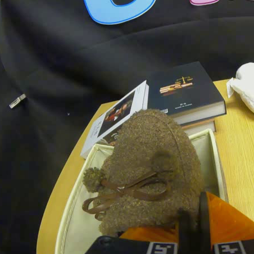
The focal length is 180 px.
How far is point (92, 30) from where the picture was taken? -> 66.1 cm
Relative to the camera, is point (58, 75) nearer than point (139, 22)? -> no
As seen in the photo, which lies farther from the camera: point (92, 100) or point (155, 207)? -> point (92, 100)
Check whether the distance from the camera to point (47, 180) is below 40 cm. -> no
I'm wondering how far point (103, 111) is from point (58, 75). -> 31.8 cm
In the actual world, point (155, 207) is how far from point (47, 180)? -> 94.0 cm
